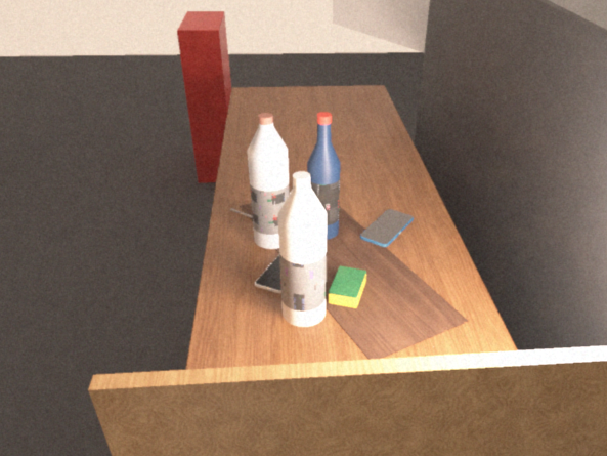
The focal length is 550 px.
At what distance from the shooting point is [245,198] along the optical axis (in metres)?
1.52

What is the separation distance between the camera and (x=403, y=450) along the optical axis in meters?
0.63

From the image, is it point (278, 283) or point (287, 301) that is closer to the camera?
point (287, 301)

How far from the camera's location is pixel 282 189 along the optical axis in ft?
4.07

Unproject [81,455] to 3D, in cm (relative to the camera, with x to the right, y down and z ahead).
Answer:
(-70.2, 71.9, 174.6)

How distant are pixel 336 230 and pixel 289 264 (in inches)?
13.93

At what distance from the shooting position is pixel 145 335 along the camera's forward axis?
2200 millimetres

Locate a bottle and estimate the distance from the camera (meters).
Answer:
(302, 254), 0.994 meters

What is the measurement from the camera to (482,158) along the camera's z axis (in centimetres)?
161.4

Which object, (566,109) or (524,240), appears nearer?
(566,109)

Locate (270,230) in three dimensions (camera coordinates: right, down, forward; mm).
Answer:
(-75, 5, 1285)

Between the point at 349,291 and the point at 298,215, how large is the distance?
244 mm

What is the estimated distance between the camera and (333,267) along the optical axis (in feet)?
4.09

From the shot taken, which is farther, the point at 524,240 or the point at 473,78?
the point at 473,78

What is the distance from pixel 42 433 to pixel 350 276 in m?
1.29

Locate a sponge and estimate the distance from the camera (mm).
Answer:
(347, 287), 1135 mm

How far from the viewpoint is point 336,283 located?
114.7 cm

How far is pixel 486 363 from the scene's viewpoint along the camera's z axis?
1.859 ft

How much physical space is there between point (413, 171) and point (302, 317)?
745 millimetres

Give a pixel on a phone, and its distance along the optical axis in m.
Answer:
(386, 228), 1.369 m
